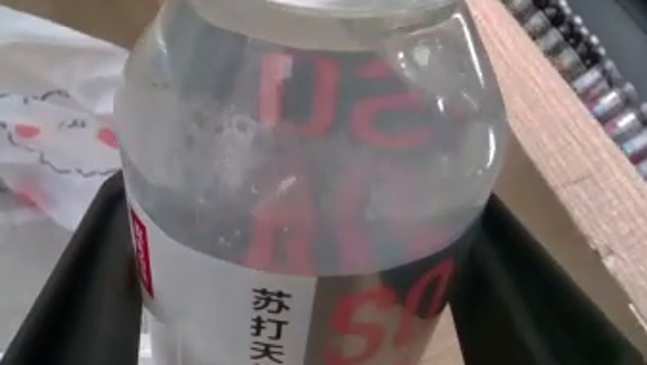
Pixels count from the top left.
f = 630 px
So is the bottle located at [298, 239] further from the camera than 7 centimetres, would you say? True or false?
true

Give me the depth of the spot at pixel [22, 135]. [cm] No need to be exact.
approx. 32 centimetres

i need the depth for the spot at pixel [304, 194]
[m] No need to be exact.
approx. 0.08 metres

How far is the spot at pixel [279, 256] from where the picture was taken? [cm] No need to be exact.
approx. 8 centimetres

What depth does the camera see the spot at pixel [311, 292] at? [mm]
approx. 88 millimetres

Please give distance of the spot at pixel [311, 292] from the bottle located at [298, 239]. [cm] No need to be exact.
approx. 1 centimetre

